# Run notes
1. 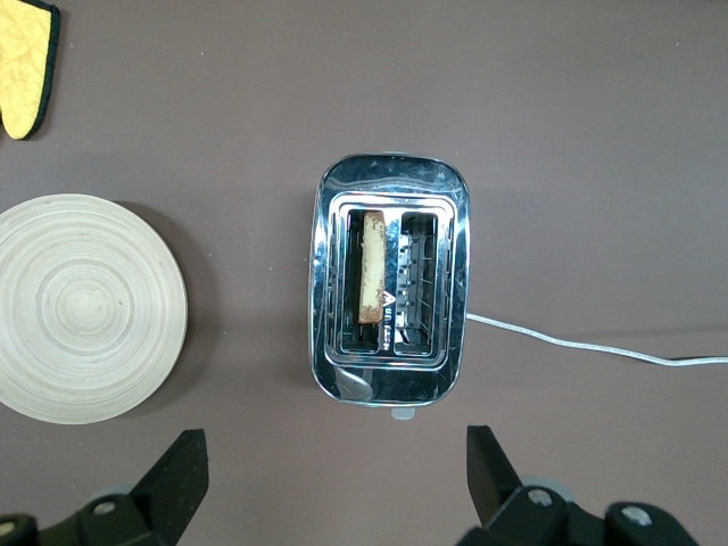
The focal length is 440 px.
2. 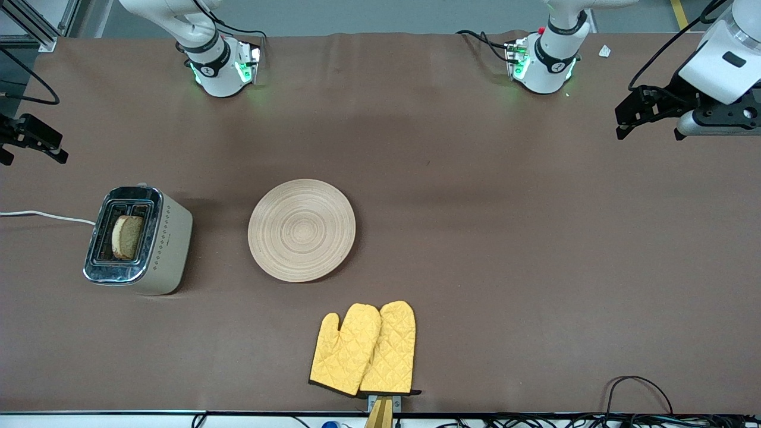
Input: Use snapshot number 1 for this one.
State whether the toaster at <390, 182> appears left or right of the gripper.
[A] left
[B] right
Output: B
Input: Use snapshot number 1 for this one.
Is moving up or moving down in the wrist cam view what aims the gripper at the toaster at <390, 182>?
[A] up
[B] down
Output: A
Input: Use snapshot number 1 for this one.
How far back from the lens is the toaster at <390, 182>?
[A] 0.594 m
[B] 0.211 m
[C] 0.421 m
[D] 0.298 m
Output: C
